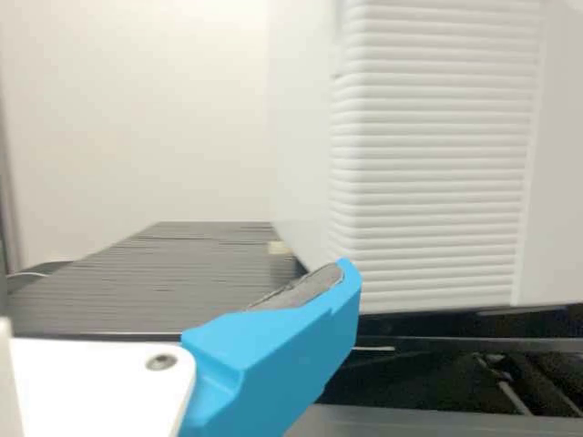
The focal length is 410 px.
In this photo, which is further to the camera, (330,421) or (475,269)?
(475,269)

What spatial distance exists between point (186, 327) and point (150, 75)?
0.710 m

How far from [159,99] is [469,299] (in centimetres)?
80.8

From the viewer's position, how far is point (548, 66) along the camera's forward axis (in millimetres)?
254

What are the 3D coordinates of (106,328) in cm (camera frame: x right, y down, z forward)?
(-16.0, 9.6, 35.8)

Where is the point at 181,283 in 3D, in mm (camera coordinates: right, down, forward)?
(-125, 75, 472)

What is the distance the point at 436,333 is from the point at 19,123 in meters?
0.992

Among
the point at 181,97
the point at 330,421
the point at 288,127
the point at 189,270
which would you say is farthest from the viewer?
the point at 181,97

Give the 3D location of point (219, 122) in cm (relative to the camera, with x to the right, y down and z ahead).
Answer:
(-15.9, -21.1, 90.5)

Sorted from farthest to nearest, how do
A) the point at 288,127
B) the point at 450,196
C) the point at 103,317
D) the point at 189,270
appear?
the point at 189,270 → the point at 288,127 → the point at 103,317 → the point at 450,196

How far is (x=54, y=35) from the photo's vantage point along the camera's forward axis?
89.6 centimetres

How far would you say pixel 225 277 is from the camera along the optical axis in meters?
0.493

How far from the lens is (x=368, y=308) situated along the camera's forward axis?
27.7cm

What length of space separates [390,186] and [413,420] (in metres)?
0.137

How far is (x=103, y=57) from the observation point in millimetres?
898

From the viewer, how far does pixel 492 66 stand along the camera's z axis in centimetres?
25.1

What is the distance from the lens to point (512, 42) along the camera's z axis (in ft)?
0.820

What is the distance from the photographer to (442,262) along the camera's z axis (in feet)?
0.907

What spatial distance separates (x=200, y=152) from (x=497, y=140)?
74.4 centimetres

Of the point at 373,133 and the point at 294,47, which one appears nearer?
the point at 373,133

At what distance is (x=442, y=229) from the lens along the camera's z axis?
271mm

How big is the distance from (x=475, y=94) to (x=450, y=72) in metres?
0.021
